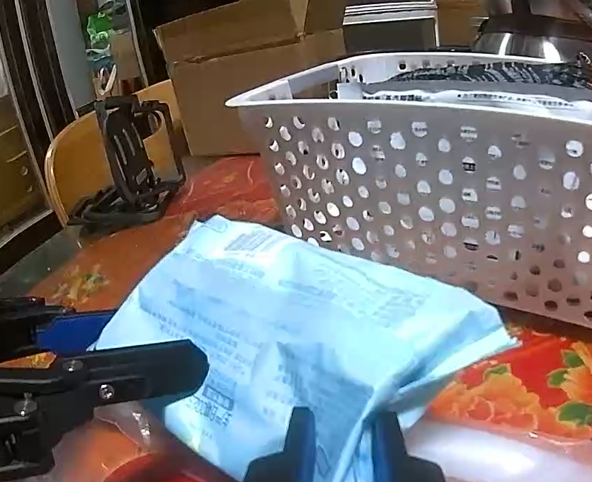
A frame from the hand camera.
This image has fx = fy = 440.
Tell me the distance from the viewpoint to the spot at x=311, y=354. Approximately 12.5 centimetres.
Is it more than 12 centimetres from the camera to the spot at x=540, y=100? yes
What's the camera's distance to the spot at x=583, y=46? The depth is 31.8 centimetres.
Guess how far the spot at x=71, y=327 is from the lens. I'd estimate 16.4 centimetres.
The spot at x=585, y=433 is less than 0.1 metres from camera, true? no
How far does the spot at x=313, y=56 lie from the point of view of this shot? The depth is 46.9 centimetres.
